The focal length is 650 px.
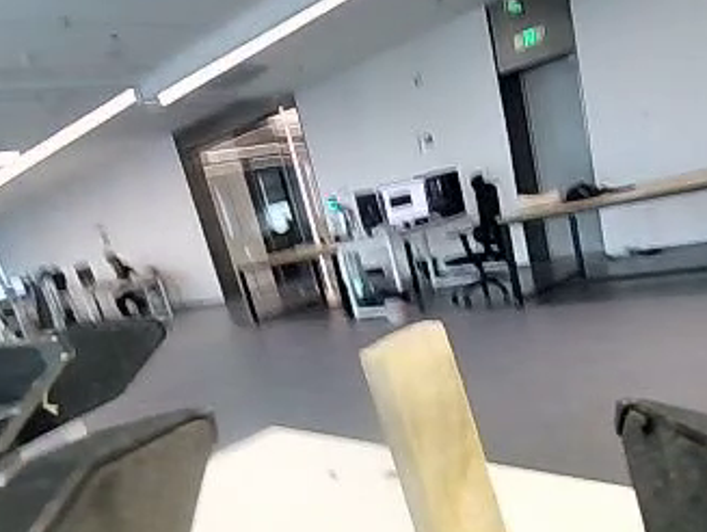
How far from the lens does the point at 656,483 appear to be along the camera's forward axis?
3.21 inches

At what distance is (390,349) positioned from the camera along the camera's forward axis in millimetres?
202

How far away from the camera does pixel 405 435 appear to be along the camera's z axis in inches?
7.98

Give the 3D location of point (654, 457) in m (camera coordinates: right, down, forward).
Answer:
(0.040, 0.026, 0.082)

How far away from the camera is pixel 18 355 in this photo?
0.170 metres

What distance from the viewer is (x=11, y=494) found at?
0.071 meters

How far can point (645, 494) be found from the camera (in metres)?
0.085

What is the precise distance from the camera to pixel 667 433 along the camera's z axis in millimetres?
79

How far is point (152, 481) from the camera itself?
8.0cm

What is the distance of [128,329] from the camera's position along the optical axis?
19.6 centimetres

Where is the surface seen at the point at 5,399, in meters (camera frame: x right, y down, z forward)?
(-0.080, 0.032, 0.163)
